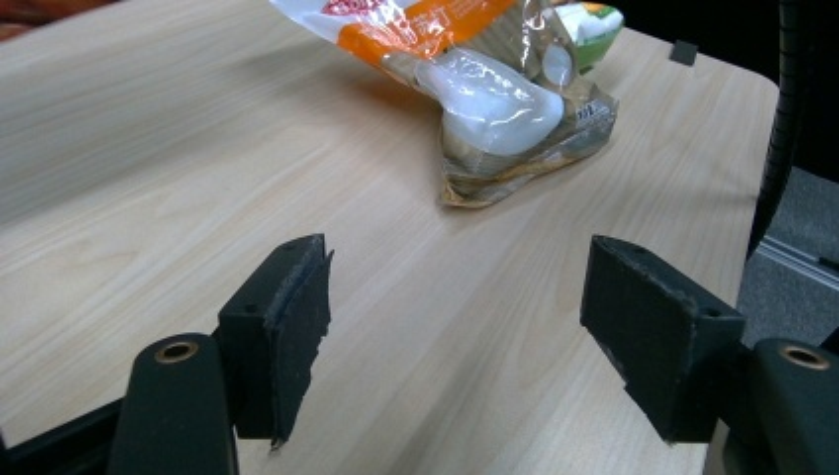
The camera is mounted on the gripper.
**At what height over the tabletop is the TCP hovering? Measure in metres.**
The tips are 0.072 m up.

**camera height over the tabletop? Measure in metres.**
The camera is at 0.162 m.

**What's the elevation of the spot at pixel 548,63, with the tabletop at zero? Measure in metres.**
Its height is 0.037 m.

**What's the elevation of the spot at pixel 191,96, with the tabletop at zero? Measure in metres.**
It's 0.000 m up.

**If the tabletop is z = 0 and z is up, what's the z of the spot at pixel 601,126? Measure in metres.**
It's 0.016 m up.

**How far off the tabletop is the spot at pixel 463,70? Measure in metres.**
Its height is 0.043 m.

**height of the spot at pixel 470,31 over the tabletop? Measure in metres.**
It's 0.045 m up.

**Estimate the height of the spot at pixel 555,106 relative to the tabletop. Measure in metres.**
It's 0.034 m up.

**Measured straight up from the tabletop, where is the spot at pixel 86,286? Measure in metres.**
It's 0.000 m up.

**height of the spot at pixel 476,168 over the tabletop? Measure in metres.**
Its height is 0.016 m.

